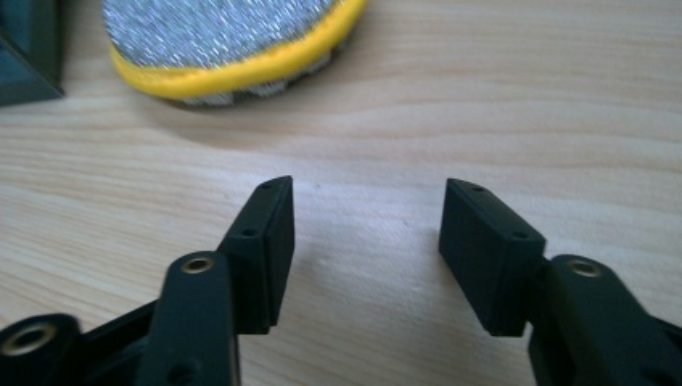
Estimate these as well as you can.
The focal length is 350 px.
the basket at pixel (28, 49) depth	5.7 inches.
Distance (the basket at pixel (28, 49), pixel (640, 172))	9.5 inches.
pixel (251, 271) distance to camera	2.8 inches.
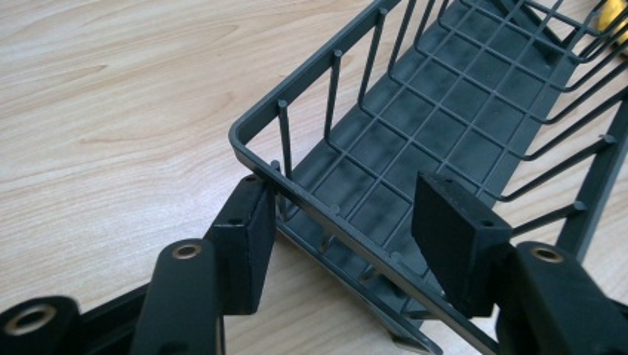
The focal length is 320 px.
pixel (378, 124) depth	8.1 inches.
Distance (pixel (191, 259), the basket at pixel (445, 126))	7.4 inches.
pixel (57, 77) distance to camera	8.7 inches.
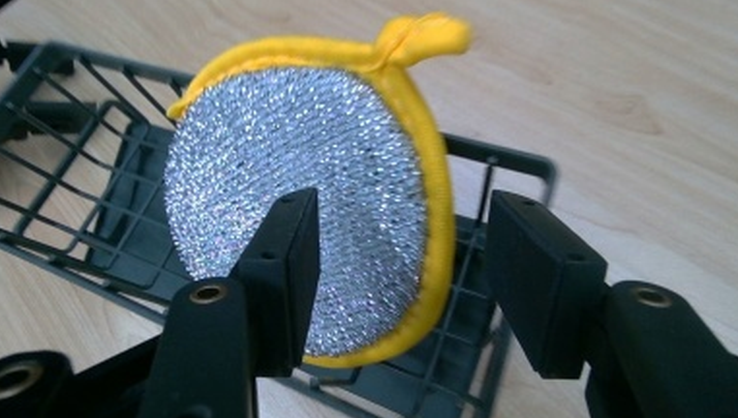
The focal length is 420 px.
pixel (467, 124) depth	10.1 inches.
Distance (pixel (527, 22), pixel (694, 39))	3.9 inches.
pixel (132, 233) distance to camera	9.2 inches.
